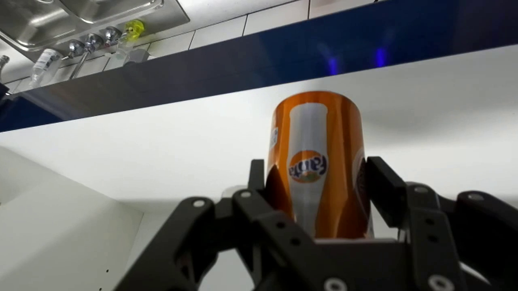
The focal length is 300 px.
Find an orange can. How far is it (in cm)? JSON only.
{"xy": [315, 185], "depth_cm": 12.8}
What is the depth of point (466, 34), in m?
0.190
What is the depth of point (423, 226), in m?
0.096
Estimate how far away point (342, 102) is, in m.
0.158
